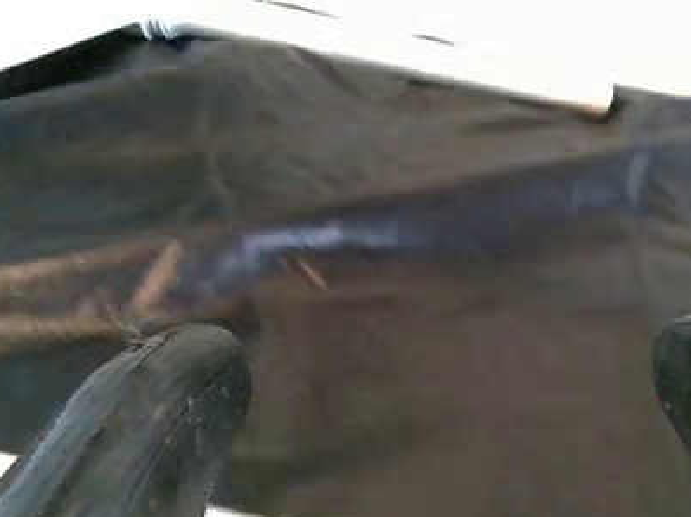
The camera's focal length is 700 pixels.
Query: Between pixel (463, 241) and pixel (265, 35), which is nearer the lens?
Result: pixel (463, 241)
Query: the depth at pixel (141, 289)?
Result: 23.7 centimetres
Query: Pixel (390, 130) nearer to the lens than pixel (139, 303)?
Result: no
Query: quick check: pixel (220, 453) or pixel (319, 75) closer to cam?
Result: pixel (220, 453)
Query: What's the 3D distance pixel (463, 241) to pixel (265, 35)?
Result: 25.3 centimetres
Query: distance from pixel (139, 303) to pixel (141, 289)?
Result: 0.8 centimetres
